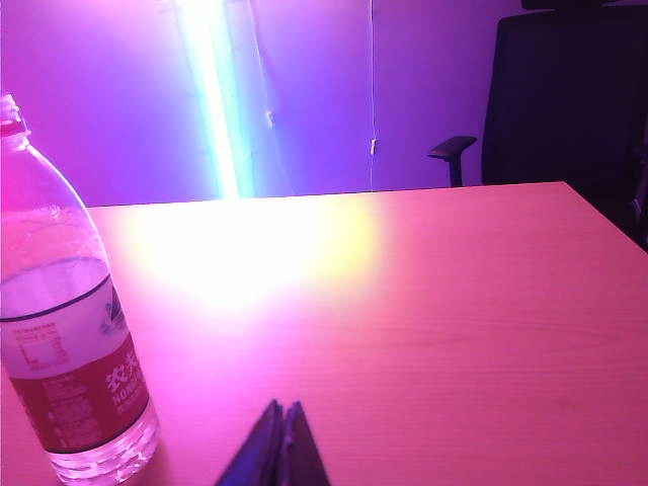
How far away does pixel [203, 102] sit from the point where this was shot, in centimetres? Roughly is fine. around 180 cm
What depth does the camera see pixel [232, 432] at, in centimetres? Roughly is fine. around 32 cm
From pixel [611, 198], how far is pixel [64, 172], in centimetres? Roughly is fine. around 206 cm
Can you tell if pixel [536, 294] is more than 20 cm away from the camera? yes
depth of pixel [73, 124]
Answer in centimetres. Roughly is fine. around 187 cm
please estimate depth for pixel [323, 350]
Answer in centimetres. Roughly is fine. around 39 cm
